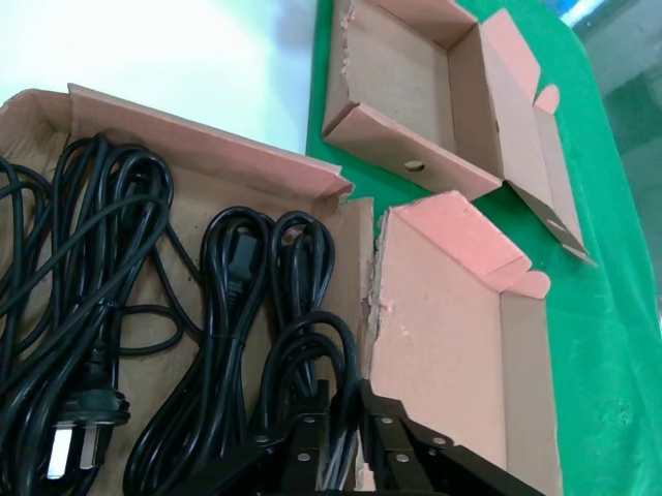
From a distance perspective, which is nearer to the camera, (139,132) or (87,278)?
(87,278)

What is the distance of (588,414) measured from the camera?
40.2cm

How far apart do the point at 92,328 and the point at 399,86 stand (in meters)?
0.39

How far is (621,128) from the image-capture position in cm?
296.2

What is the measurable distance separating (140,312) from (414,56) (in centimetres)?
42.3

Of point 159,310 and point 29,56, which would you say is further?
point 29,56

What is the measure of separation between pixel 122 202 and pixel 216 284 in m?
0.07

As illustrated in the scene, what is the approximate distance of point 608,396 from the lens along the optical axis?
16.88 inches

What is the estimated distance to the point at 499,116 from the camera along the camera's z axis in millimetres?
439

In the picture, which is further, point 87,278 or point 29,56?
point 29,56

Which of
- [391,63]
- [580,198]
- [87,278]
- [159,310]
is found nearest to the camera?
[87,278]

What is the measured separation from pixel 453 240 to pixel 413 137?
0.09m

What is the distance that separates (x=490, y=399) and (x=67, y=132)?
0.37 metres

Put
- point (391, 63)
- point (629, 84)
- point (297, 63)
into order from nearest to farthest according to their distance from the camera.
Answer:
1. point (297, 63)
2. point (391, 63)
3. point (629, 84)

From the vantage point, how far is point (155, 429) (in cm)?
21.2

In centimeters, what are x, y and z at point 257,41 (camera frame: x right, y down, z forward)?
(-7.2, -19.8, 38.4)

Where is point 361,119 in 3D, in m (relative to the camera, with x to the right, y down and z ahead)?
(0.023, -0.105, 0.327)

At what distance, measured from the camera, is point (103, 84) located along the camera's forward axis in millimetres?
293

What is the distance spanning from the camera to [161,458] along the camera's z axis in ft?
0.67

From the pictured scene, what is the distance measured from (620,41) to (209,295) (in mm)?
4704

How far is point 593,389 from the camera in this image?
0.42 metres

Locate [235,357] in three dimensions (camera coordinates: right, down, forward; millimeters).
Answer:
(-55, 61, 228)

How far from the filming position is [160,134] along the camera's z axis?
0.25 meters
